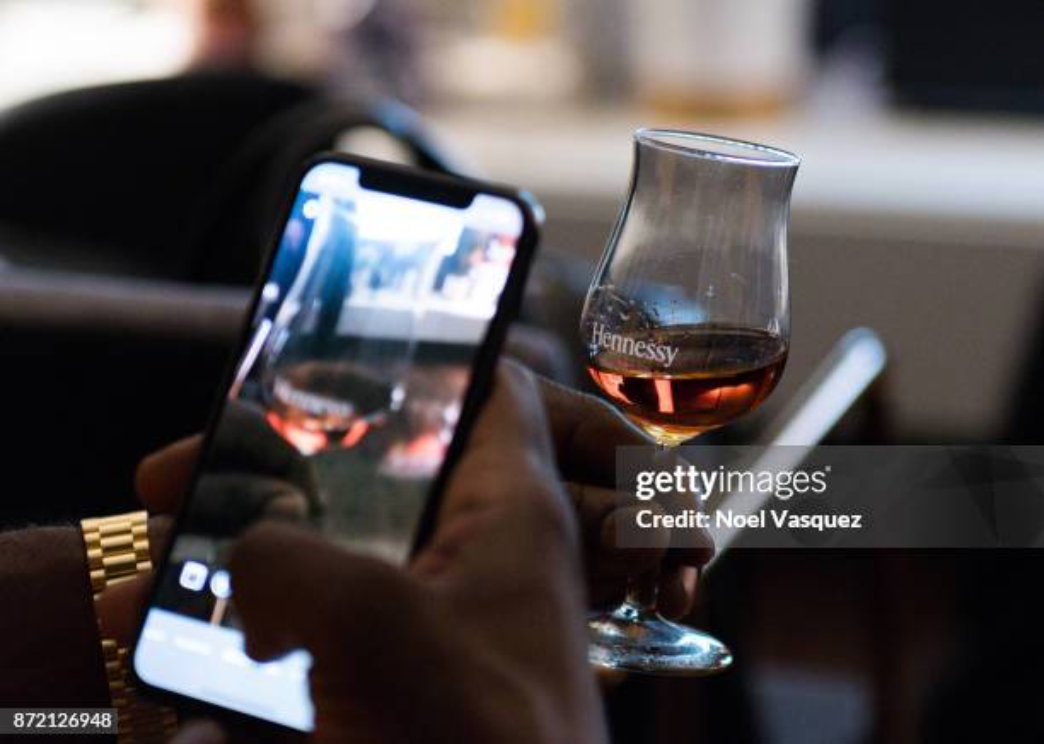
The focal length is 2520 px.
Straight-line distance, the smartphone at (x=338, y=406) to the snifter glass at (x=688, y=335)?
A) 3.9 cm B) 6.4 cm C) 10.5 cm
C) 10.5 cm
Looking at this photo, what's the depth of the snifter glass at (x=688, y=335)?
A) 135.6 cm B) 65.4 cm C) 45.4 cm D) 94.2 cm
B) 65.4 cm
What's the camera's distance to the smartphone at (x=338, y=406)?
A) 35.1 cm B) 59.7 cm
B) 59.7 cm
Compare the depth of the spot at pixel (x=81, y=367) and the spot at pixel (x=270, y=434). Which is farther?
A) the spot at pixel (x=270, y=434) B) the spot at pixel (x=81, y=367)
B) the spot at pixel (x=81, y=367)
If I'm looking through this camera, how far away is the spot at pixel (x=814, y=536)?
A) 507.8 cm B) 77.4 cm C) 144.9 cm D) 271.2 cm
B) 77.4 cm
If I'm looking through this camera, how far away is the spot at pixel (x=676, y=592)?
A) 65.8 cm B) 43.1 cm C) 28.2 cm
A) 65.8 cm
